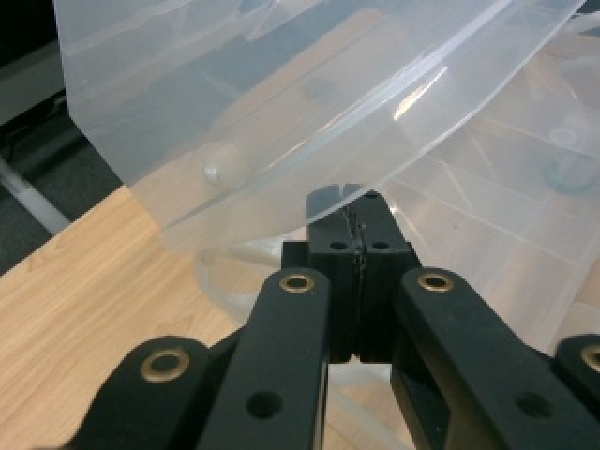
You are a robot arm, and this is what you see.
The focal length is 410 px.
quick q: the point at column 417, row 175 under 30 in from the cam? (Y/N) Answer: Y
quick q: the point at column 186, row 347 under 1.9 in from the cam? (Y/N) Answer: N
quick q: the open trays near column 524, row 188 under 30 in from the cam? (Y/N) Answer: Y
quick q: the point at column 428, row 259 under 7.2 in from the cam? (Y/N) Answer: N
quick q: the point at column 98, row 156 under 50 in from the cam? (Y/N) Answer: N
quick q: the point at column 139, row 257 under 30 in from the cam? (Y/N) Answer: Y
